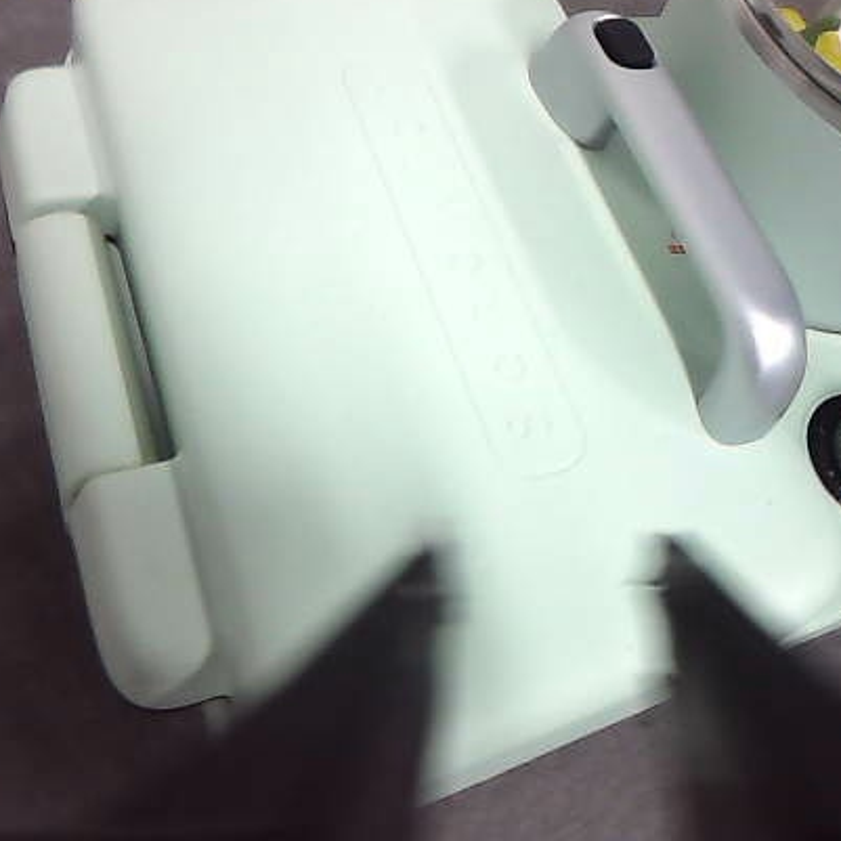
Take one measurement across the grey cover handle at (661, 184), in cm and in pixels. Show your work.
Real size ≈ 13.6 cm
Endpoints: (576, 15), (778, 415)
Apparent size = √((778 − 576)² + (415 − 15)²) = 448 px
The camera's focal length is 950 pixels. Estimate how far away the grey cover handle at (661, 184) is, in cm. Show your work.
Distance = focal length × real size ÷ apparent size = 950 × 13.6 ÷ 448 = 28.8 cm
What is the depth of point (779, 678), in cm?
9.1
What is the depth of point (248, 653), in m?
0.202
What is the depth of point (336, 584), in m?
0.213
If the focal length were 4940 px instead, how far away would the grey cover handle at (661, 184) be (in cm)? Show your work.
Distance = focal length × real size ÷ apparent size = 4940 × 13.6 ÷ 448 = 150.0 cm
